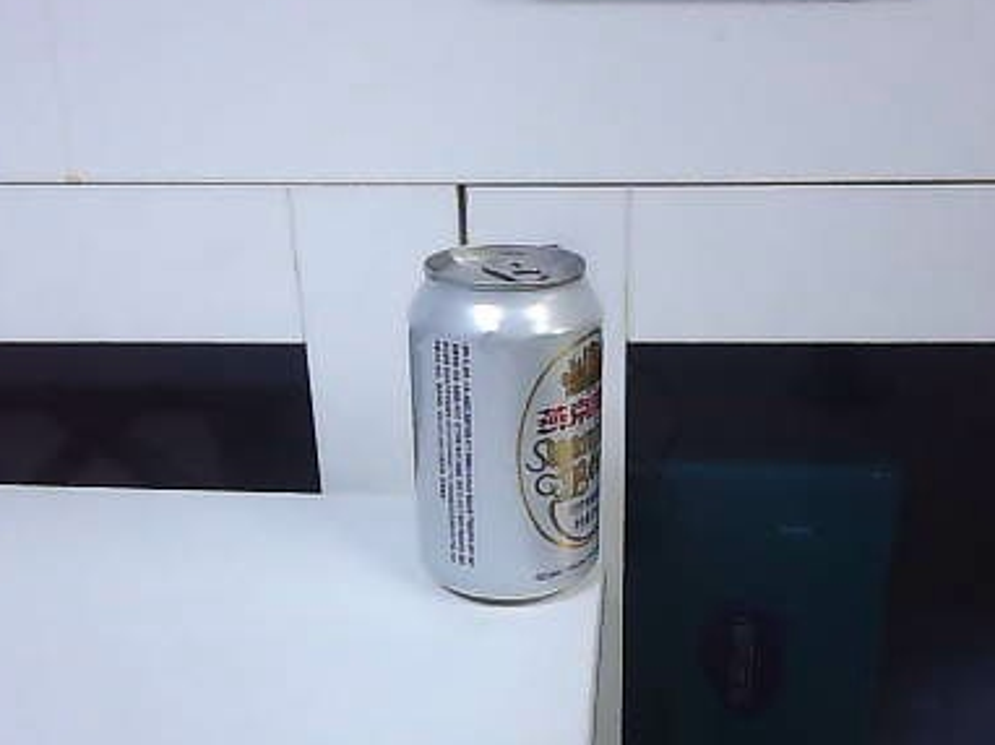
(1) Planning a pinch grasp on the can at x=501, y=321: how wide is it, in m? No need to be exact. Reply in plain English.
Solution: The width across the can at x=501, y=321 works out to 0.06 m.
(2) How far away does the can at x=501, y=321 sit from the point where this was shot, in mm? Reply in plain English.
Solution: From the lens, the can at x=501, y=321 is about 367 mm away.
